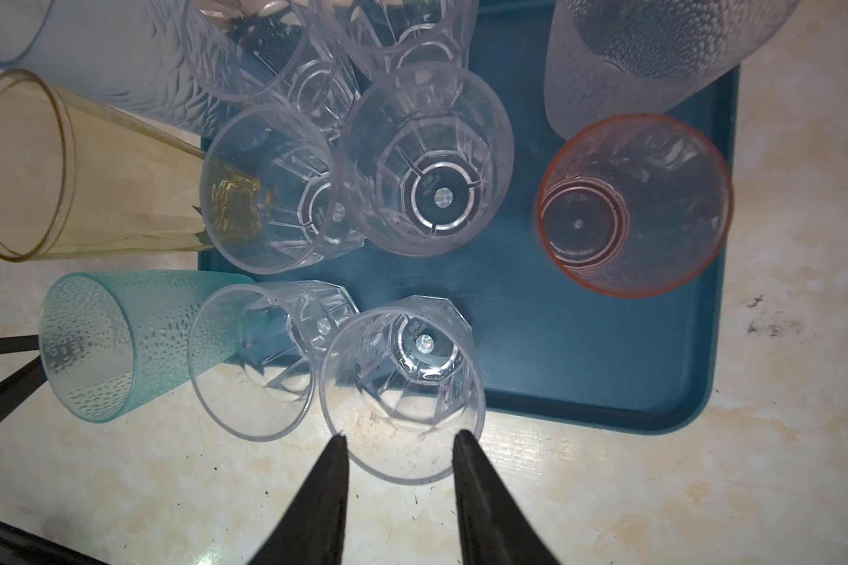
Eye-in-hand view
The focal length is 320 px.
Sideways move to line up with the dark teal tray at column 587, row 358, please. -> Maybe 12.6 cm right.
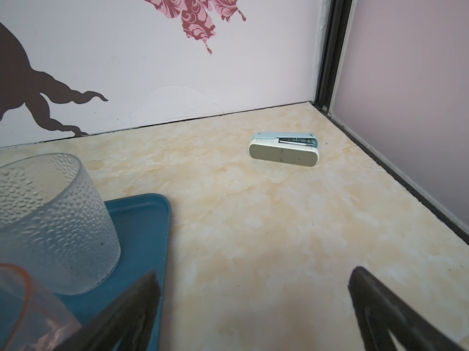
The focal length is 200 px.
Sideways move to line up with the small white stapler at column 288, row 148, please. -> Maybe 4.8 cm right.
